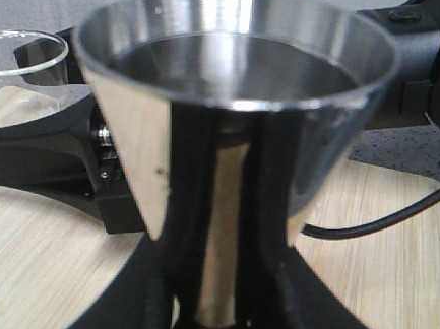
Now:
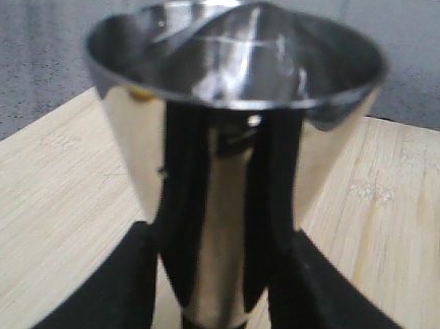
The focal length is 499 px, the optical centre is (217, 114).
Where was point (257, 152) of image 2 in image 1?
moved
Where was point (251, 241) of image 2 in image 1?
on the gripper
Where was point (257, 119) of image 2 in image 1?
moved
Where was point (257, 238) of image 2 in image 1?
on the gripper
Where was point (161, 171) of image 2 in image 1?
moved
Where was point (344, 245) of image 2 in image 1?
hidden
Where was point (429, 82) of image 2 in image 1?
hidden
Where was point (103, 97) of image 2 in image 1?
moved
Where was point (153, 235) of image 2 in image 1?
on the gripper
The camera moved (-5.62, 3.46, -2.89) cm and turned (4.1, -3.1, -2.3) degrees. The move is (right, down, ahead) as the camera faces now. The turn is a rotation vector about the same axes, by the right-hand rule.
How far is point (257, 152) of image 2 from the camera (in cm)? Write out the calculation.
Same point in image 1: it moved, so can't triangulate
Depth ≈ 6.8 cm
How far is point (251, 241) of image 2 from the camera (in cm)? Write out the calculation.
Same point in image 1: it moves with the camera, so can't triangulate
Depth ≈ 8.4 cm
